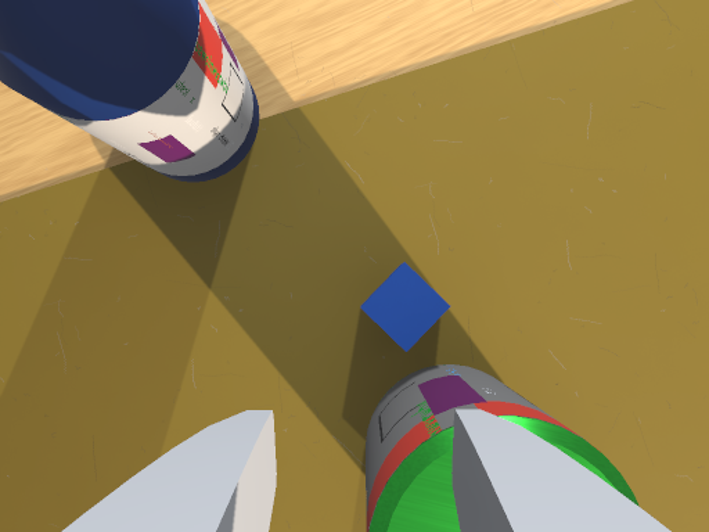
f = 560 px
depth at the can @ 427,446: 147 millimeters
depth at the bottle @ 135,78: 149 millimeters
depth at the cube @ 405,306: 229 millimeters
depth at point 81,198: 260 millimeters
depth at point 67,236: 259 millimeters
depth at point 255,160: 259 millimeters
